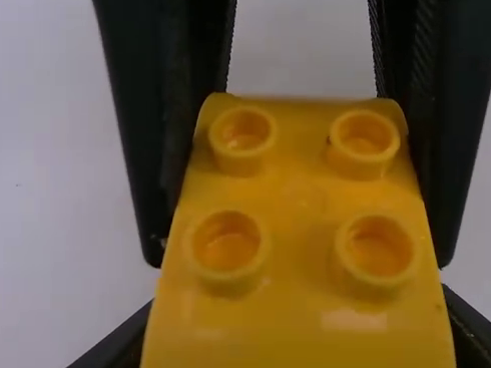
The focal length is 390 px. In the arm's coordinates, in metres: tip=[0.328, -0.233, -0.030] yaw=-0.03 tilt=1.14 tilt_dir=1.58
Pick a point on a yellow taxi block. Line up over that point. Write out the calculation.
Yellow taxi block: pixel (301, 298)
Spot straight below the gripper: (301, 311)
Gap right in the image ≈ 0.004 m
Gap up in the image ≈ -0.016 m (measured parallel to the ground, though from here the point appears above the landing spot)
Image right, in the arm's axes = (cos(yaw), sin(yaw)) = (cos(-0.03), sin(-0.03)) = (1.000, -0.030)
Image up, in the arm's axes = (-sin(yaw), cos(yaw)) = (0.030, 1.000)
Move = gap right * image right + gap up * image up = 0.004 * (1.000, -0.030) + (-0.016) * (0.030, 1.000) = (0.004, -0.016) m
Goal = tip + move = (0.328, -0.233) + (0.004, -0.016) = (0.332, -0.249) m
Length of the move = sqrt(0.004^2 + (-0.016)^2) = 0.016 m
Lined up to begin with (within 0.02 m)? 0.016 < 0.02, so yes
